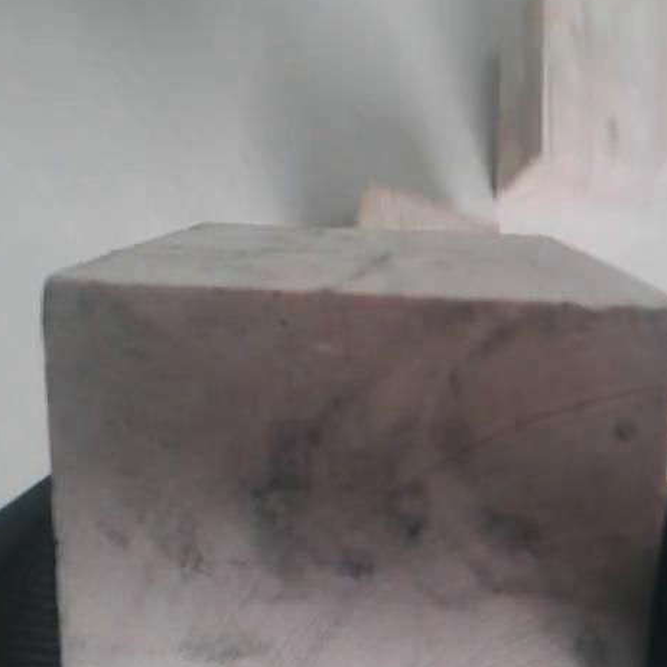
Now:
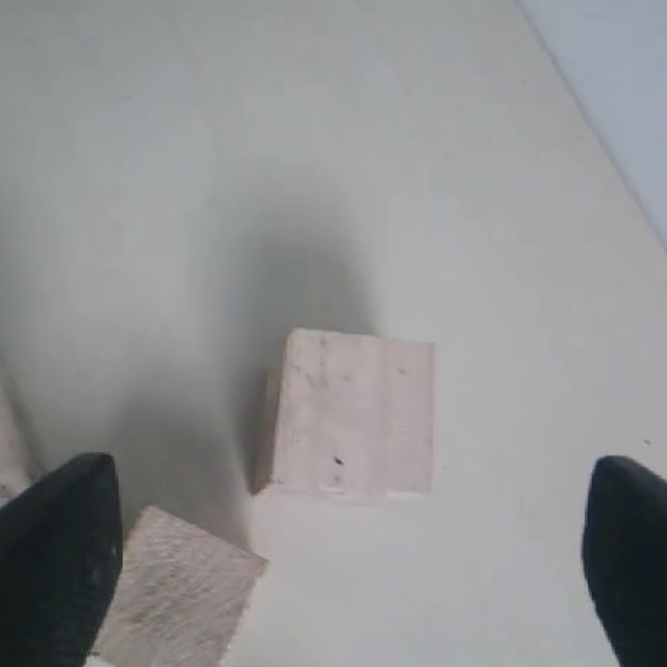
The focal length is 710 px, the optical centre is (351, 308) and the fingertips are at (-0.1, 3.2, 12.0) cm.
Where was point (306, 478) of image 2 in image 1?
[579, 152]
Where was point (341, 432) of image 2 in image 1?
[613, 90]
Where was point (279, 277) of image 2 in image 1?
out of view
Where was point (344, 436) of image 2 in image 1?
[617, 96]
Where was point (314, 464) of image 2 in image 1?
[586, 133]
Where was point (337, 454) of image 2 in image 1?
[610, 118]
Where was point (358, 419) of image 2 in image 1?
[631, 72]
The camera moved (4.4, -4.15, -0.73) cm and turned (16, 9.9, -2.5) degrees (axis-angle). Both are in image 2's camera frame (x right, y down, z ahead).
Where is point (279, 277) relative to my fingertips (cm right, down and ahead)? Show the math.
Same point in image 1: out of view, so can't triangulate
Estimated depth: about 34.8 cm
Right of the camera = (x - centre x) * depth / focal length = (279 - 351) * 34.8 / 710 = -3.5 cm
Down from the camera = (y - centre y) * depth / focal length = (277 - 308) * 34.8 / 710 = -1.5 cm
Offset = (right, down, depth) - fingertips = (-3.5, -1.5, 34.8) - (-0.1, 3.2, 12.0) = (-3.4, -4.7, 22.8) cm
Would closing now pinch that exact spot? no
